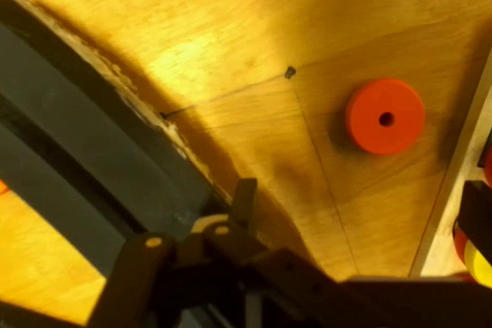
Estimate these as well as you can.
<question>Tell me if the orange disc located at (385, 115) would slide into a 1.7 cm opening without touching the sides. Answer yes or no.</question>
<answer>No</answer>
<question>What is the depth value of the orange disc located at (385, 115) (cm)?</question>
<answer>18.1</answer>
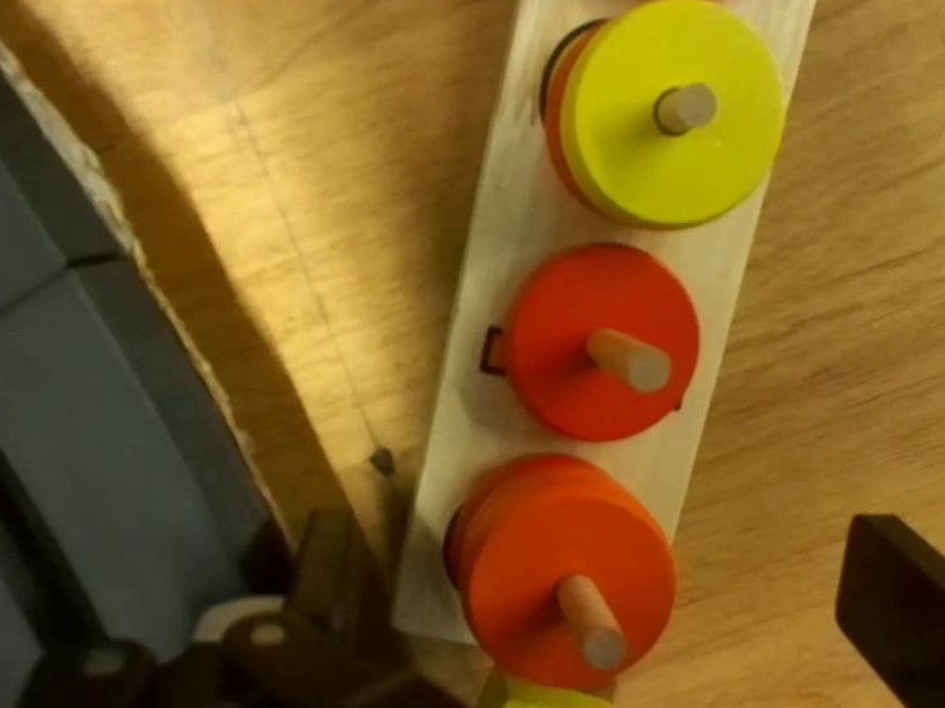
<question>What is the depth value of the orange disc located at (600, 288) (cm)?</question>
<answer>16.6</answer>
